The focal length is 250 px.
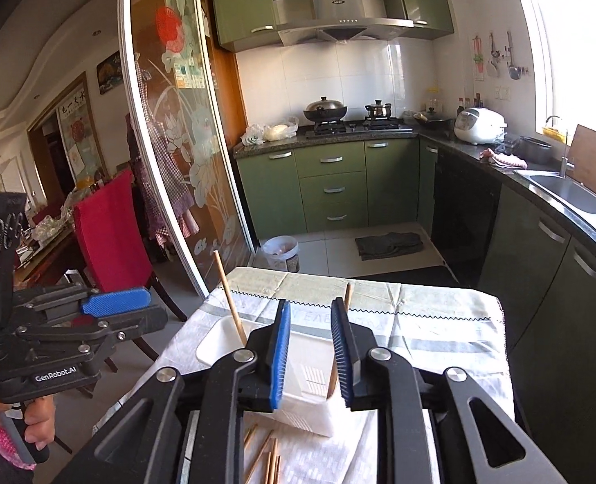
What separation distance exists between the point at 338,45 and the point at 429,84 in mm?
860

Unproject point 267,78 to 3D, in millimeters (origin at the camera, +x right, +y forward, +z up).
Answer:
(-263, 1772, 1365)

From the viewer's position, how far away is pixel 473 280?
1.047 m

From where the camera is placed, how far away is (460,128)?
1.122m

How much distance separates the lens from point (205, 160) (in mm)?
1251

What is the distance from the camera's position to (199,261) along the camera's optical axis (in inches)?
42.83

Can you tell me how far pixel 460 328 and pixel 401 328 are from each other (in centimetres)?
10.8

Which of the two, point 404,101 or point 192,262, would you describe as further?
point 404,101

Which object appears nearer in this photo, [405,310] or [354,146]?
[405,310]

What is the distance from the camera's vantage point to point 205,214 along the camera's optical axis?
1.195 metres

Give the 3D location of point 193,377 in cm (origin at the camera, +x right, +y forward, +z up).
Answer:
(-3.5, 7.0, -4.5)

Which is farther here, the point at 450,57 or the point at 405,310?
the point at 450,57

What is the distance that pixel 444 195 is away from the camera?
1262mm

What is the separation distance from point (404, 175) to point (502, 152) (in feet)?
2.525

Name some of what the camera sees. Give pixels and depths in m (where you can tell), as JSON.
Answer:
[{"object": "glass sliding door", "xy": [178, 162]}, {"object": "pale chopstick", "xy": [233, 309]}, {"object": "red chair", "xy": [109, 239], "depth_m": 0.846}, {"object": "darker chopstick", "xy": [347, 294]}, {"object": "white plastic utensil bin", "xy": [221, 343], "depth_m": 0.244}]

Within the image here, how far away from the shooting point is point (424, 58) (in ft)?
5.116

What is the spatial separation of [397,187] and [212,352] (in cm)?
173.3

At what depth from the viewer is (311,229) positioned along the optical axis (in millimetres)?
1915
